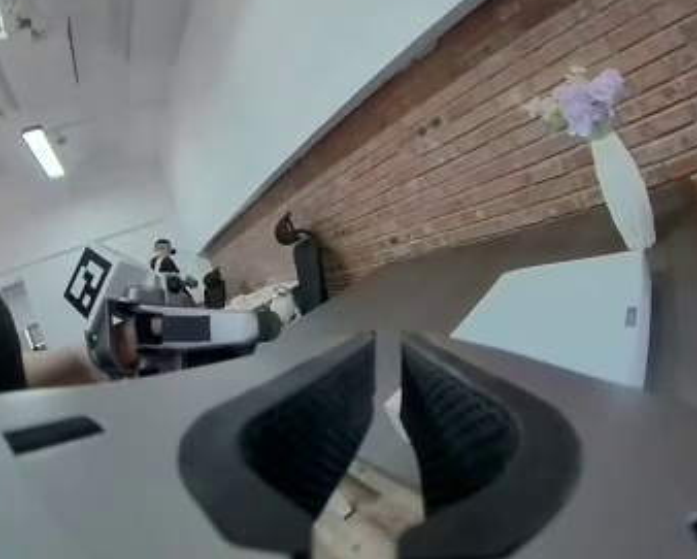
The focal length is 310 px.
- Please report how much more distance separates the camera from the spot at pixel (396, 170) than from the point at (574, 318). Answer in m. Leave out the unit.
= 0.869
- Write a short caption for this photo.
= Gripper's view of a room with a vase of flowers
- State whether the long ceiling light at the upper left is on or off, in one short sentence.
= The ceiling light is on.
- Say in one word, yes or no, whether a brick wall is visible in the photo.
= Yes
